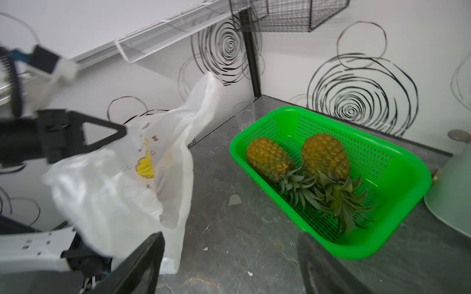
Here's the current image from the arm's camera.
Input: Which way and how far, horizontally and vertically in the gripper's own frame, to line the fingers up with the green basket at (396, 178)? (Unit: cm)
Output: 34.7 centimetres to the right and 12.3 centimetres down
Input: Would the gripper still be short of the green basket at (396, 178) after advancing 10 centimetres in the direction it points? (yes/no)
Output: yes
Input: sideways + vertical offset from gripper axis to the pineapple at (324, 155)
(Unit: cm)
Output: 21.2 centimetres to the right and 9.8 centimetres down
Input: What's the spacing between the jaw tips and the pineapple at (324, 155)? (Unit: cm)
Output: 35.5 centimetres
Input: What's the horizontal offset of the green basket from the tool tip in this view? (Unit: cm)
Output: 34.7 centimetres to the right
